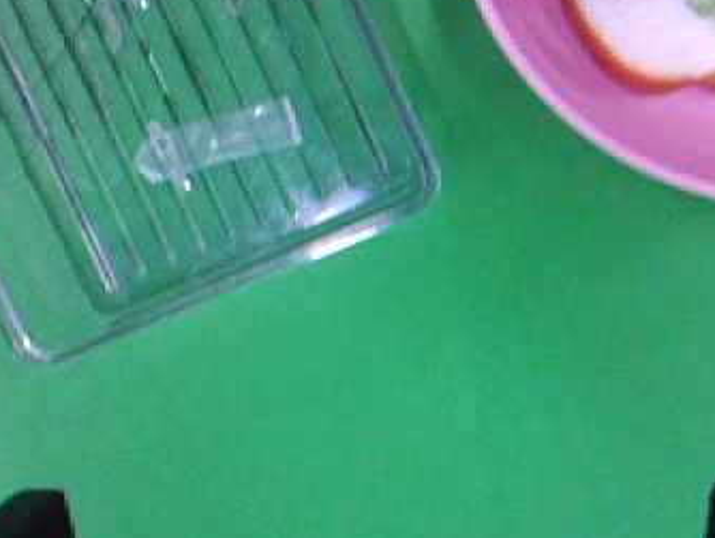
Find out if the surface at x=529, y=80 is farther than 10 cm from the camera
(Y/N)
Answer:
Y
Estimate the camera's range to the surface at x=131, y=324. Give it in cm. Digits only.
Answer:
35.5
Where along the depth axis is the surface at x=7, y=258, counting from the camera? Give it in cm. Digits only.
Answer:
35.9
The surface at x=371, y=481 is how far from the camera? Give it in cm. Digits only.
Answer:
35.2
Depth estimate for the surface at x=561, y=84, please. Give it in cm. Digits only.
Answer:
31.0
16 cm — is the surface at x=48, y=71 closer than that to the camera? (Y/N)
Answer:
N
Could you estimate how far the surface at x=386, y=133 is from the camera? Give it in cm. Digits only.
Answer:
34.0
